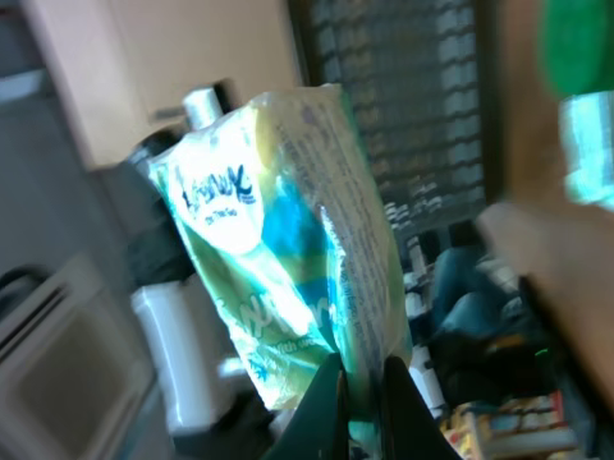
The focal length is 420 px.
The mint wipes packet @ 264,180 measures 1.7 in across.
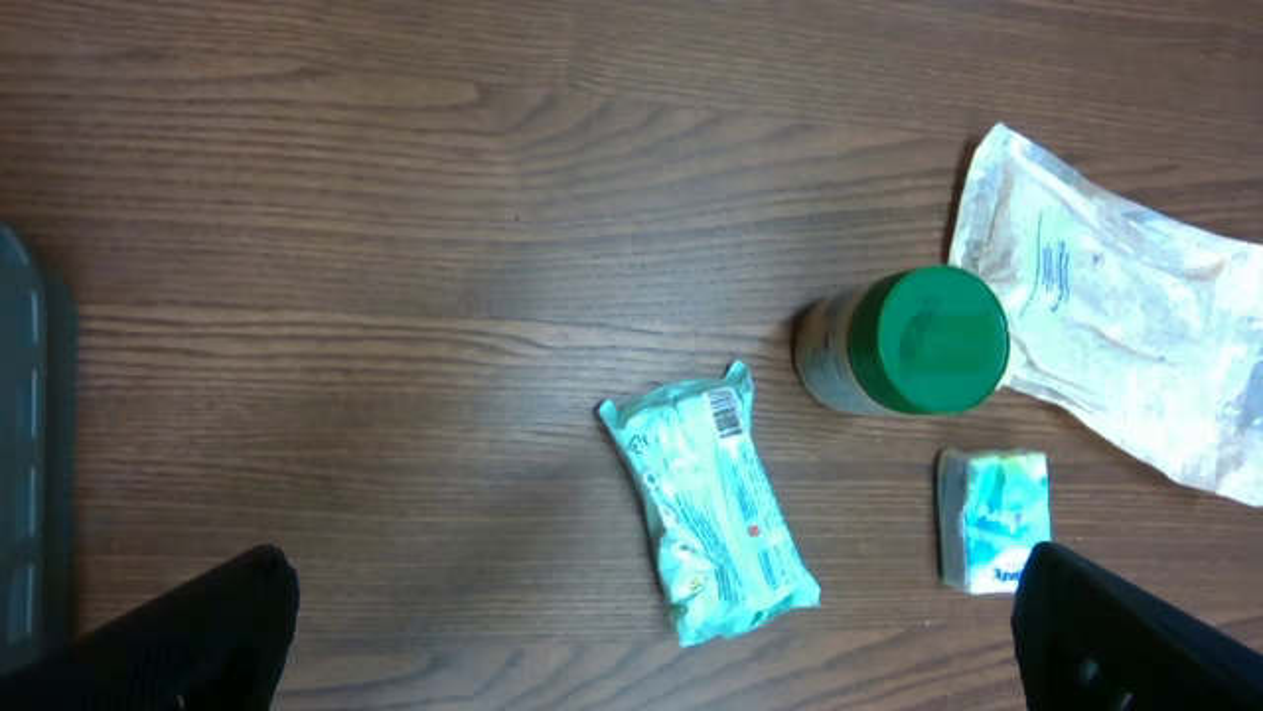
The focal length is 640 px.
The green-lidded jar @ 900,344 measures 2.4 in across.
